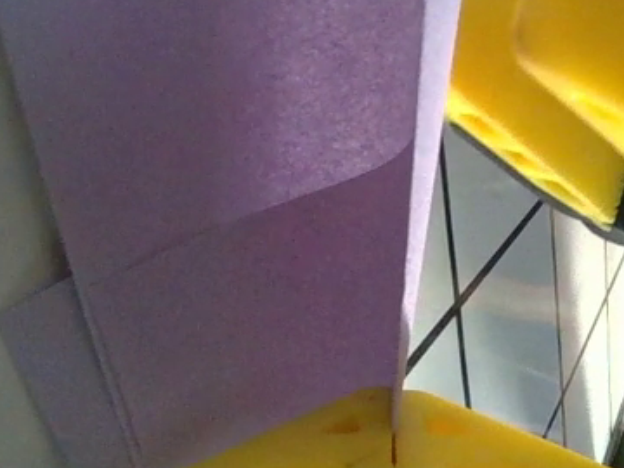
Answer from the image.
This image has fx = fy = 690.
Which is closer: the spot at (567, 378), the paper at (240, 84)?
Should be the paper at (240, 84).
So how far away from us is the spot at (172, 337) in this picture in millimetres?
Around 103 millimetres.
Give the depth of the spot at (177, 283) relative to the camera. Measure in millimetres.
Somewhere near 102 millimetres.
